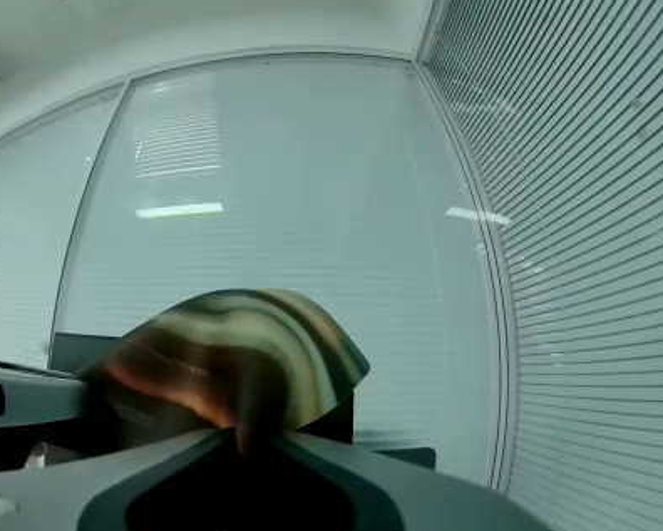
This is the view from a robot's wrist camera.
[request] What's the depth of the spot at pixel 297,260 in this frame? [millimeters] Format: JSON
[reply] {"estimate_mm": 573}
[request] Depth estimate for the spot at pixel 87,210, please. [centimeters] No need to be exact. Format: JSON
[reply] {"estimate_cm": 55}
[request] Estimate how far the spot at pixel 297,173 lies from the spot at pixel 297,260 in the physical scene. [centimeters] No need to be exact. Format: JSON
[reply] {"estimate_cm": 25}
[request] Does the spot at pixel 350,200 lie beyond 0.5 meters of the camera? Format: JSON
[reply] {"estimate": true}
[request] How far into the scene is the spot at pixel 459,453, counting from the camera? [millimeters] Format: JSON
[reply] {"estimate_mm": 475}
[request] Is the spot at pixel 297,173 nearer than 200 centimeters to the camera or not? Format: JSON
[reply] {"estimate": true}
